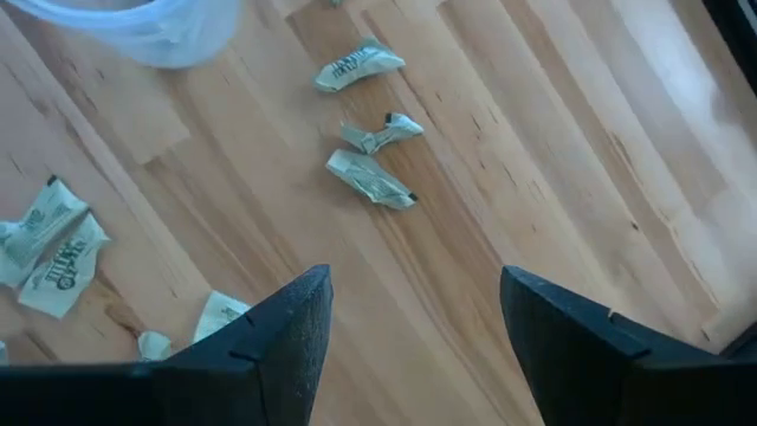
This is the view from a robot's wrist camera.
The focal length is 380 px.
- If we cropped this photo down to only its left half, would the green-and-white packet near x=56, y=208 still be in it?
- Yes
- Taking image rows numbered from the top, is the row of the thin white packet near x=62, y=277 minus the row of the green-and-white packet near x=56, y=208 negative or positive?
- Positive
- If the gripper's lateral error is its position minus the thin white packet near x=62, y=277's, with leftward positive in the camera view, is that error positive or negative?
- Negative
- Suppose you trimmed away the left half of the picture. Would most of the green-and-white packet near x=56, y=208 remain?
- No
